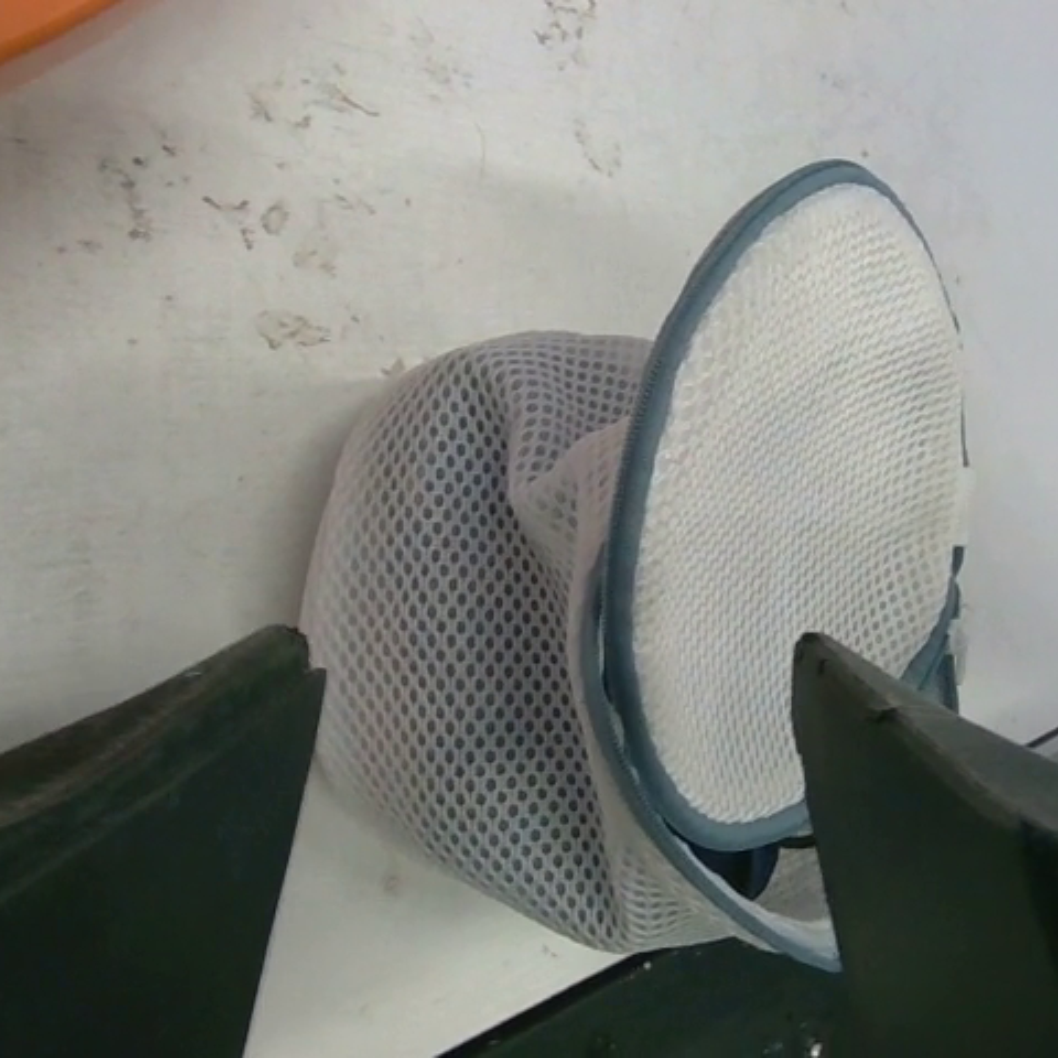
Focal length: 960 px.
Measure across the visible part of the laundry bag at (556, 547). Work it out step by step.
Real size ~ 17.9 cm
Edge pixels: (320, 534), (954, 570)
Size in the image = sqrt((954 - 320)**2 + (570 - 534)**2) = 635 px
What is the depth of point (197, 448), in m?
0.256
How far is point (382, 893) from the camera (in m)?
0.289
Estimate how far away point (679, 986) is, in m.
0.374
